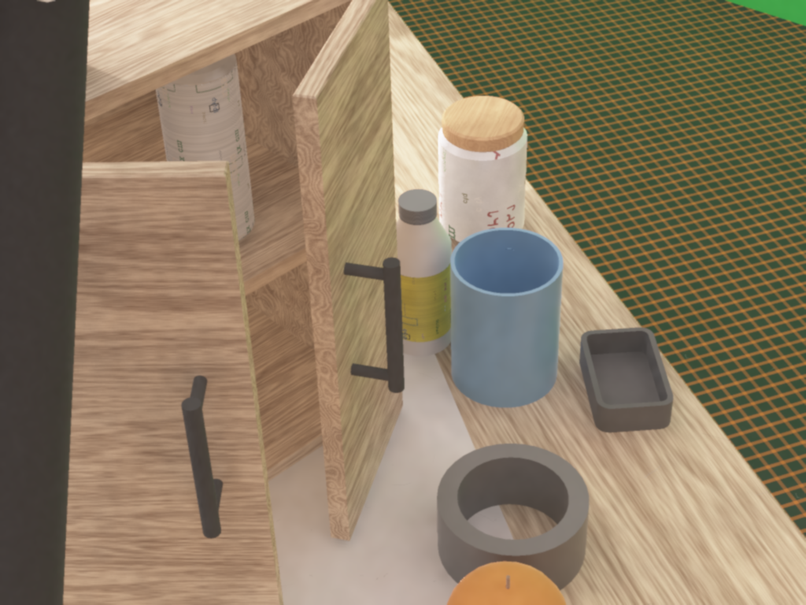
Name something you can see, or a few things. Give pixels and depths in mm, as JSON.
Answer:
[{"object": "tray", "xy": [625, 380], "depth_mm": 1135}, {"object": "jar", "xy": [482, 166], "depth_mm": 1219}]

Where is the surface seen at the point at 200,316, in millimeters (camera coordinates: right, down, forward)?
(-111, 8, 786)

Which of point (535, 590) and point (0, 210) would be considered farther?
point (535, 590)

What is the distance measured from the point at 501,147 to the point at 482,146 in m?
0.018

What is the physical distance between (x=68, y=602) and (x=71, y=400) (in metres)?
0.335

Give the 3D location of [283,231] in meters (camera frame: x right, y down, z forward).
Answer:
(-0.082, -0.048, 0.986)

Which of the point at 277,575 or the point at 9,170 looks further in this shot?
the point at 277,575

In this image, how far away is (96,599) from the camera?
94.1 centimetres

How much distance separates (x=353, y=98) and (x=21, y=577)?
1.121ft

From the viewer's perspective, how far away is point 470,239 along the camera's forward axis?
110.4 cm

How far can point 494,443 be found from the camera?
108.8 centimetres

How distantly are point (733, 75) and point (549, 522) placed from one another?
7.879 feet

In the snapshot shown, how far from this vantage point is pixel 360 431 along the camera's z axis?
0.995 metres

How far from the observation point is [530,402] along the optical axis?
112.0 centimetres

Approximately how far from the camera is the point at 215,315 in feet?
2.576

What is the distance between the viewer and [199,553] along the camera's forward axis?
91.0 centimetres

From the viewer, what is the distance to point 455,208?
1257mm

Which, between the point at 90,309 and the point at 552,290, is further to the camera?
the point at 552,290
